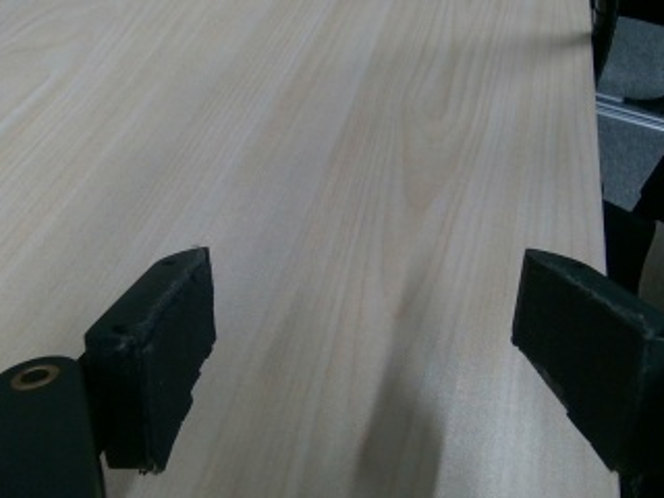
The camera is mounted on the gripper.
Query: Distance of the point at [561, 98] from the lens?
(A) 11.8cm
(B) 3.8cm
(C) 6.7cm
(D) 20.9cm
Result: D
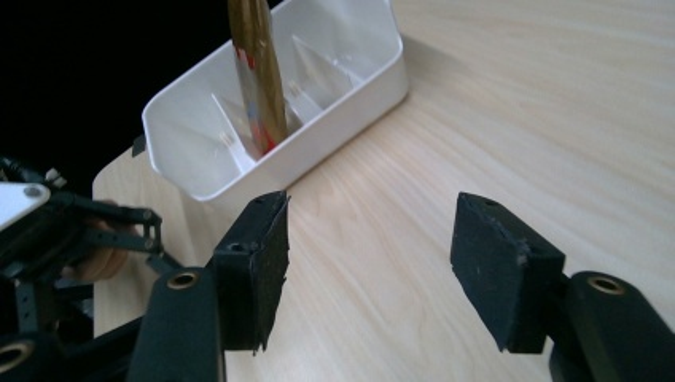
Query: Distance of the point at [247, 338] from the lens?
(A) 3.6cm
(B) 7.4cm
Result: B
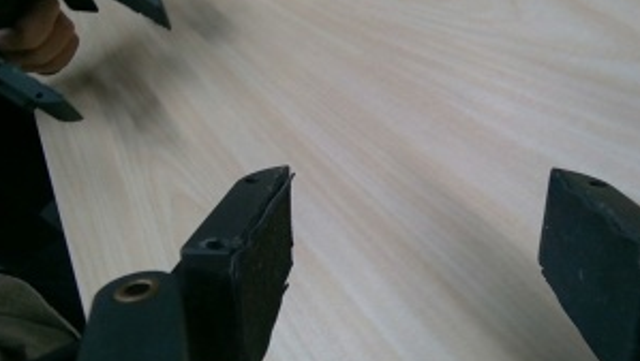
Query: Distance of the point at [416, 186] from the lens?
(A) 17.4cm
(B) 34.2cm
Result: A
